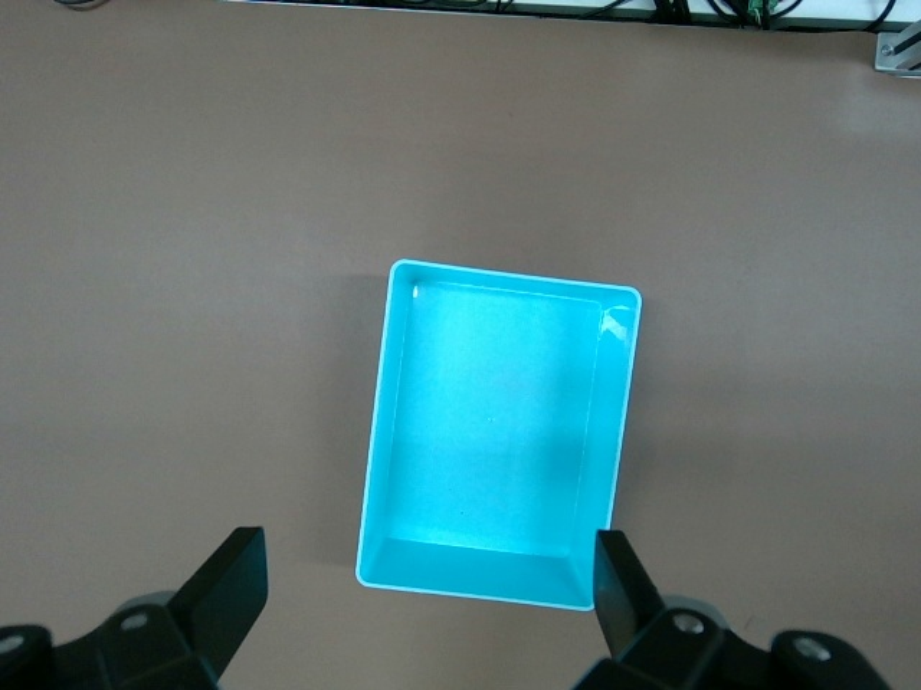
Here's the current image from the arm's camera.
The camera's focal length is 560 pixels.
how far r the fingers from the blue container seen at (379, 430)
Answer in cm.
approx 39.8 cm
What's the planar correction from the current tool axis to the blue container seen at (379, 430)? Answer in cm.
7.6 cm left / 5.1 cm down
